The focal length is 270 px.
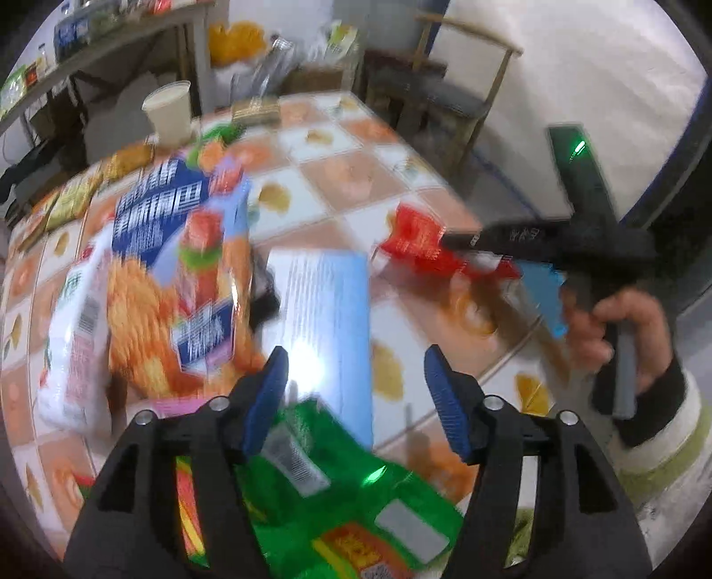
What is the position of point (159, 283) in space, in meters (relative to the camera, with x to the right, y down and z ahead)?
(-0.111, -0.001, 0.124)

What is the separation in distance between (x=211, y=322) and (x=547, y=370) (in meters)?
0.267

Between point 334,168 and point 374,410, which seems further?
point 334,168

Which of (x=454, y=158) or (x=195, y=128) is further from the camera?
(x=454, y=158)

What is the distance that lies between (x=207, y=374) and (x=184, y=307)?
3.8cm

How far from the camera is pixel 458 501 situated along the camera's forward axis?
0.139 m

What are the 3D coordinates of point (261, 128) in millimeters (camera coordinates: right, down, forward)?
(-146, -234, 346)

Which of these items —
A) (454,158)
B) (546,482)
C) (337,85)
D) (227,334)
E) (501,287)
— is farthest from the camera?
(337,85)

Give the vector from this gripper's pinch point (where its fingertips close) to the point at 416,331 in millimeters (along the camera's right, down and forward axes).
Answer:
(45, 2, 78)

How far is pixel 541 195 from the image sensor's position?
3.548 ft

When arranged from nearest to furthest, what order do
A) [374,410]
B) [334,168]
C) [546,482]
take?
[546,482] → [374,410] → [334,168]

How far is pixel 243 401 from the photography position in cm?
7.4

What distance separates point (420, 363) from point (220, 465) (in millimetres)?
167

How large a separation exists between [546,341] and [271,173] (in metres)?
0.345

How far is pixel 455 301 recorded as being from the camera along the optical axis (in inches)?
8.93

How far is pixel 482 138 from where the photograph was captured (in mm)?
1250

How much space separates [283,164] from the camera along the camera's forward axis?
302mm

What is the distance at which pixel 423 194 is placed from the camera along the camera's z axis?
0.991ft

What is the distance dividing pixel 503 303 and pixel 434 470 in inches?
6.36

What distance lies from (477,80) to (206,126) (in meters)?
1.462

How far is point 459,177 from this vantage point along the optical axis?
46.77 inches

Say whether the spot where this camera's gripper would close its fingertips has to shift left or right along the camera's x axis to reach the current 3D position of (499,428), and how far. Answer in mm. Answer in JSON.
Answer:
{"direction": "right", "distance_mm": 38}

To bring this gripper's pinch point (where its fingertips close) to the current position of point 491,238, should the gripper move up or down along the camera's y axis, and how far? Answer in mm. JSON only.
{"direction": "up", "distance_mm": 68}

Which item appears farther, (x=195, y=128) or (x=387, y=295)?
(x=195, y=128)

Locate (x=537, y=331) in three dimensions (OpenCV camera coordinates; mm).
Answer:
(173, 45, 222)

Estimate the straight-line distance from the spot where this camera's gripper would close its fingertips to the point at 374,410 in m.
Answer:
0.066

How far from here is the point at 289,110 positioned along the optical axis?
15.14 inches
